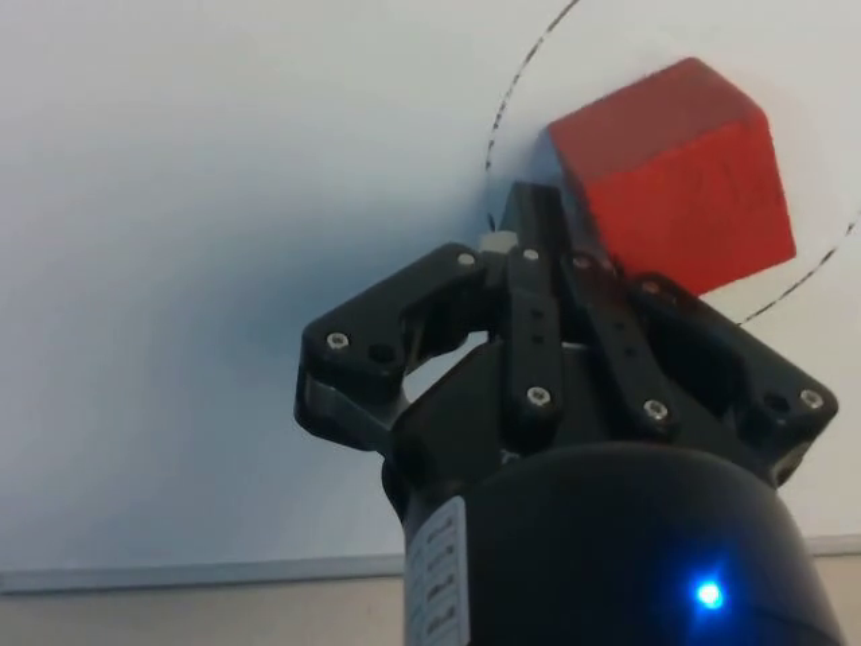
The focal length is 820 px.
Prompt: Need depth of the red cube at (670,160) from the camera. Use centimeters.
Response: It's 20.0 centimeters away.

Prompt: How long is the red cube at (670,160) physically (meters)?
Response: Looks like 0.065 meters.

